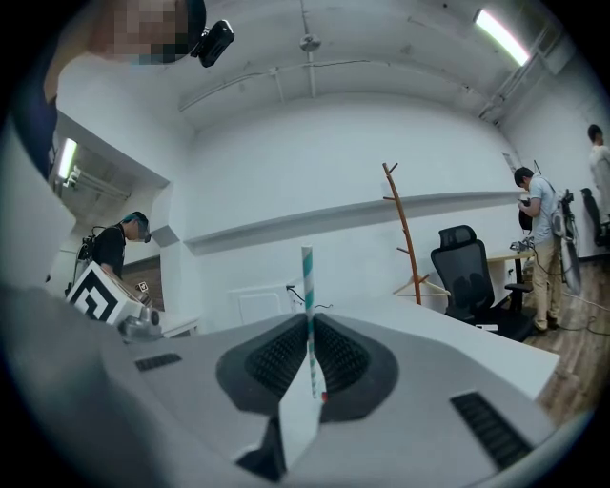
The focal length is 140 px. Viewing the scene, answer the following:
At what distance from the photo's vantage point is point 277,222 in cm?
120.2

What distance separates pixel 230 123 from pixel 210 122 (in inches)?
15.04

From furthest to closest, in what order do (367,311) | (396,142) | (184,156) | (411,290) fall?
(184,156) > (396,142) > (411,290) > (367,311)

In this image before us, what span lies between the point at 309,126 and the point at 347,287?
5.209 ft

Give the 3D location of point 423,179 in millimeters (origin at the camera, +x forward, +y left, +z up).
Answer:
(1050, -1068, 576)

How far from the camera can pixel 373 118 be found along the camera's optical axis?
1.205m

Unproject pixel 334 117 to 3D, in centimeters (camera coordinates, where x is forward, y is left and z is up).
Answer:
(124.0, -28.4, 133.0)

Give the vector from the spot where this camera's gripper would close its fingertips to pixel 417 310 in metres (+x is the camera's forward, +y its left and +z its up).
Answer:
(0.480, -0.569, -0.294)

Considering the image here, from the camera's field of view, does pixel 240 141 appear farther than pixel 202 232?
Yes

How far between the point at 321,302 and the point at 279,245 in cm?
58.7

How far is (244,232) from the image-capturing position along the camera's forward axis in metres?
1.255

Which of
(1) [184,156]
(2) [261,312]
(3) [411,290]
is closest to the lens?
(2) [261,312]

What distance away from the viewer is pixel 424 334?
15.00 inches

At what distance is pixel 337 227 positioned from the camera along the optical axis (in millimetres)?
1193

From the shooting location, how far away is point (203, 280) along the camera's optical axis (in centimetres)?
121.8

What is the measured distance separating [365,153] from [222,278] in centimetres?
174.2

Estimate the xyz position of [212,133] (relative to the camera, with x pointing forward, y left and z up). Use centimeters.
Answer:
(138.4, 122.2, 139.1)

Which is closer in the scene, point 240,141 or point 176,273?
point 176,273

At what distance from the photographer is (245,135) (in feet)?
4.261

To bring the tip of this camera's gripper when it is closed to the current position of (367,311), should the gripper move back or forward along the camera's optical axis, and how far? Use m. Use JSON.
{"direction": "forward", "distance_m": 0.664}

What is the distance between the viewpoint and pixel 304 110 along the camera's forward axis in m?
1.297

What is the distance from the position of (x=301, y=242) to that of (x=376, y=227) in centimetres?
66.1

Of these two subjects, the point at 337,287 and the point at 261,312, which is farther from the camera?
the point at 337,287

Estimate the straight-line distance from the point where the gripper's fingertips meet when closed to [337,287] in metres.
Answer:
1.085

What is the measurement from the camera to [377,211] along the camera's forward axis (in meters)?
1.188

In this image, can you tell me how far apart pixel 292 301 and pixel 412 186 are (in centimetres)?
131.4

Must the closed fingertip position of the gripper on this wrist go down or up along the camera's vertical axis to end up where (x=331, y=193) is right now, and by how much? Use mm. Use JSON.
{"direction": "up", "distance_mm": 434}
